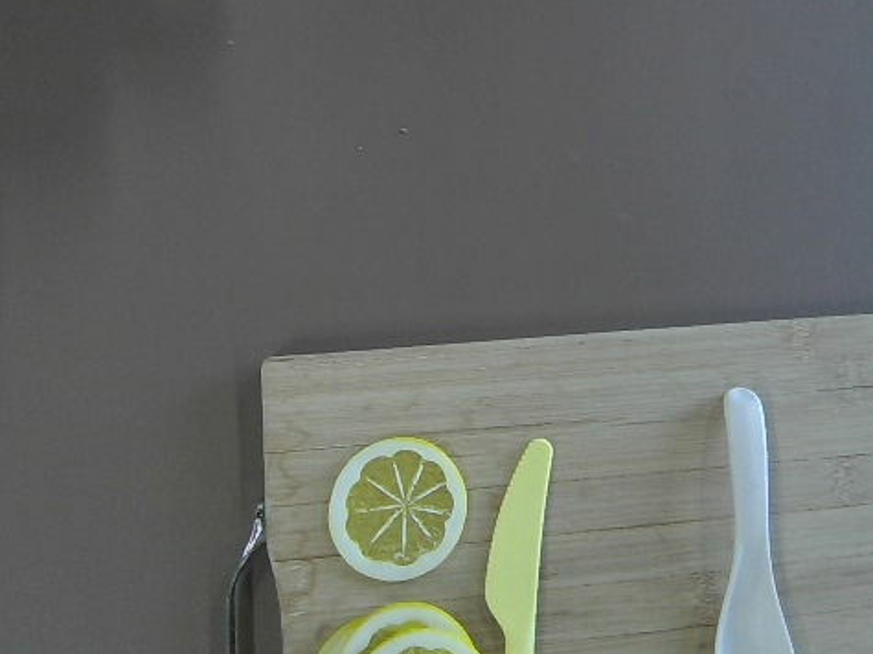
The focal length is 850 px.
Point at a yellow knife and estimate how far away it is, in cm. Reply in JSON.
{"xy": [511, 570], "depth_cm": 36.1}
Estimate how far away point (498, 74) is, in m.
0.418
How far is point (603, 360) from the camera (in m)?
0.386
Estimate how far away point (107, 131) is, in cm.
39.0
